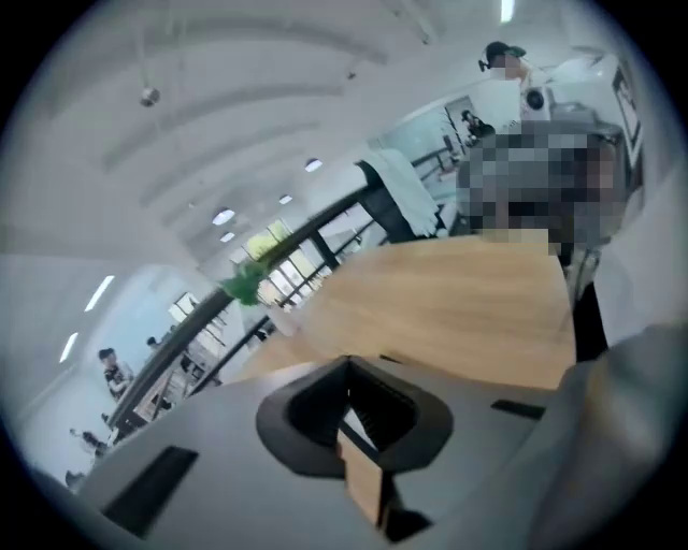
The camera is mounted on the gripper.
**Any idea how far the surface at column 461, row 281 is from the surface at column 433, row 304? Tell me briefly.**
Around 0.091 meters.

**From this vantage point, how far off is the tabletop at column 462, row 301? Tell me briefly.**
Depth: 0.295 meters.

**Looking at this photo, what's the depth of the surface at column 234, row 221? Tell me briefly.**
That's 4.958 meters.

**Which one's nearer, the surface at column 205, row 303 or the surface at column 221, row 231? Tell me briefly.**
Should be the surface at column 205, row 303.

